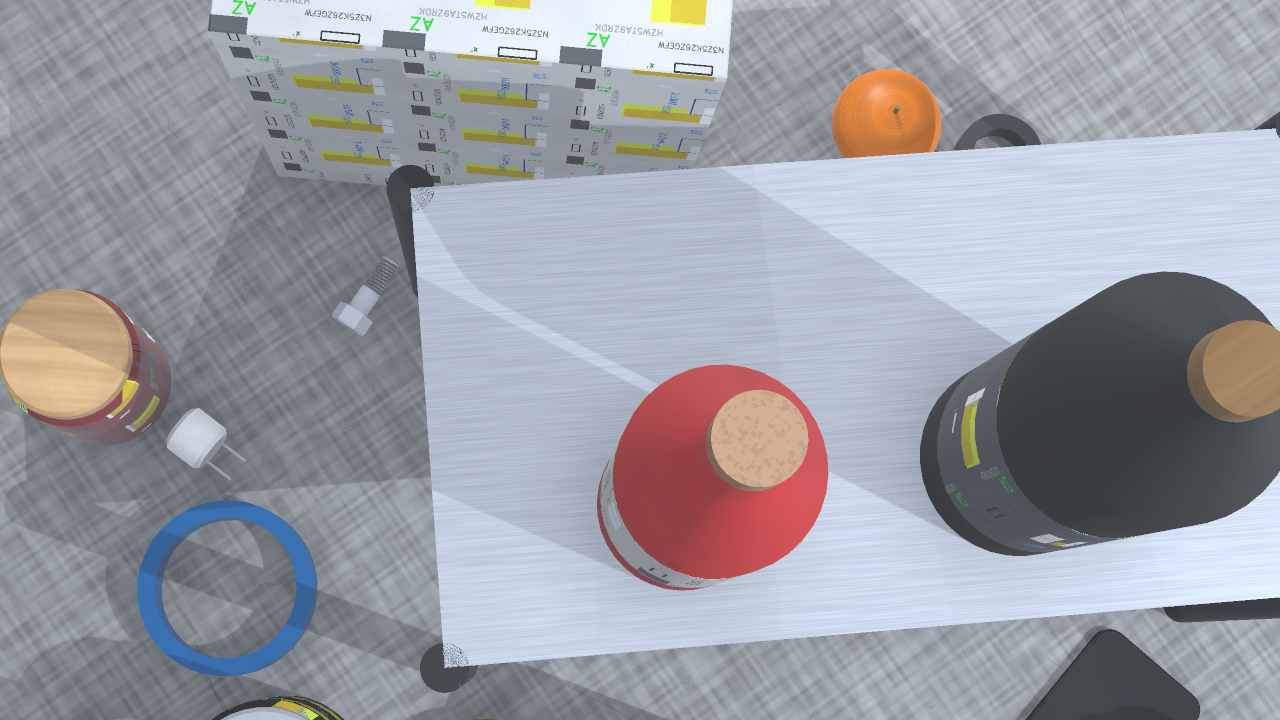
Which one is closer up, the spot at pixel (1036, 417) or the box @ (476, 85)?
spot at pixel (1036, 417)
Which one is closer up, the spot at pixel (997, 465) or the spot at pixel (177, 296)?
spot at pixel (997, 465)
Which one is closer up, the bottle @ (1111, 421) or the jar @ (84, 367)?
bottle
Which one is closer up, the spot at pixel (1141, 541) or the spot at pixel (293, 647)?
spot at pixel (1141, 541)
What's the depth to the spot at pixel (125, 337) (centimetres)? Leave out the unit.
108.9
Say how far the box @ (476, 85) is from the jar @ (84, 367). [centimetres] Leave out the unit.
25.4
